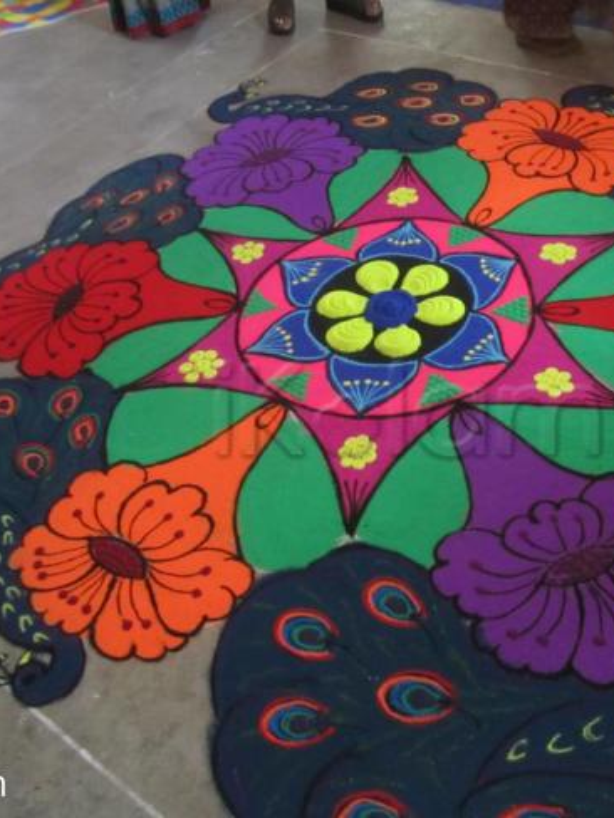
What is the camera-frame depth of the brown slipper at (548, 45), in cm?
263.5
